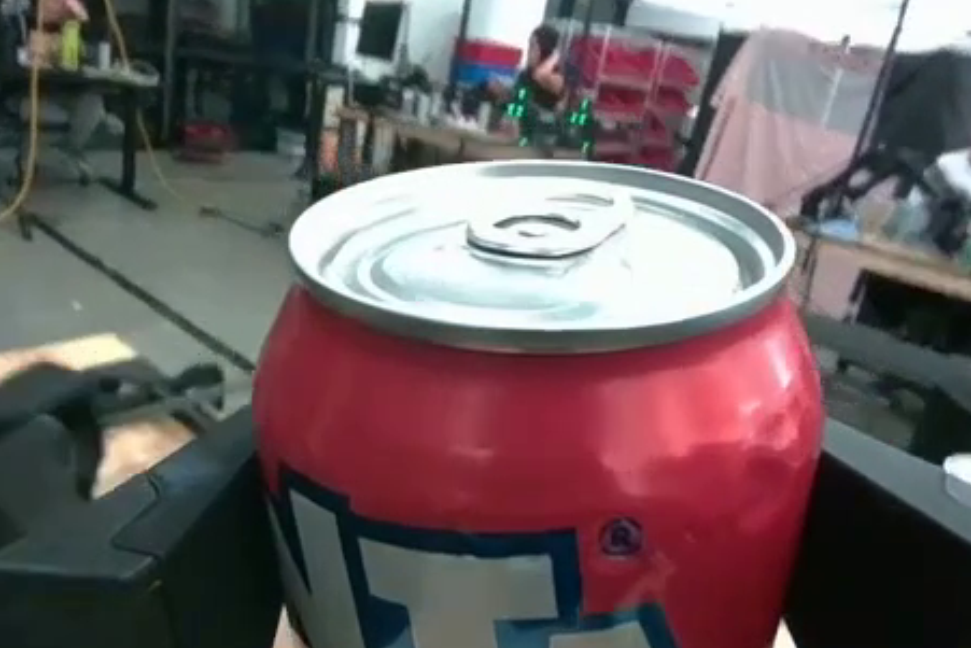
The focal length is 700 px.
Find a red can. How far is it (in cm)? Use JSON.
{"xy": [528, 459], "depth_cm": 5.7}
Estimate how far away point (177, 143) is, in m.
5.040
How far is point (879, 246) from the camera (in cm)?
242.3
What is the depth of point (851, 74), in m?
3.939
